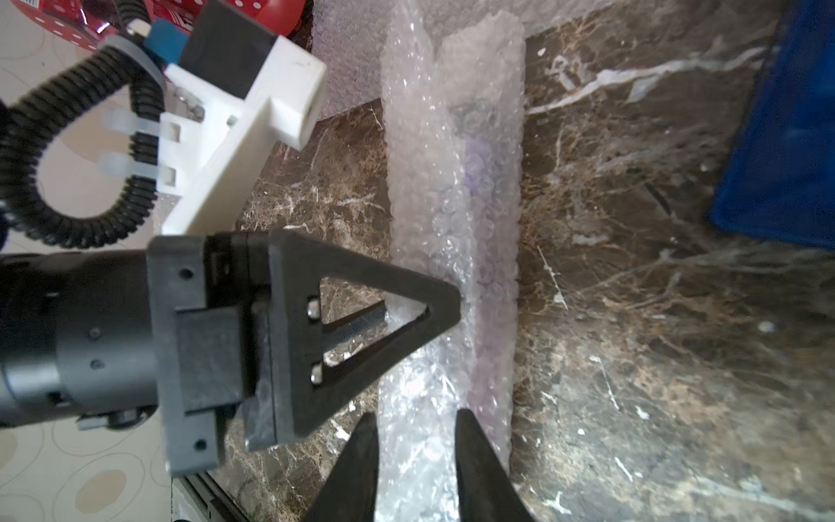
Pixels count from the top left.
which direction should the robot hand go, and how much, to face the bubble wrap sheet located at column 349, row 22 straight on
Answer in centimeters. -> 6.2 centimeters to the left; 14.7 centimeters up
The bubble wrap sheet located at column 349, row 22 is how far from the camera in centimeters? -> around 26.0 centimeters
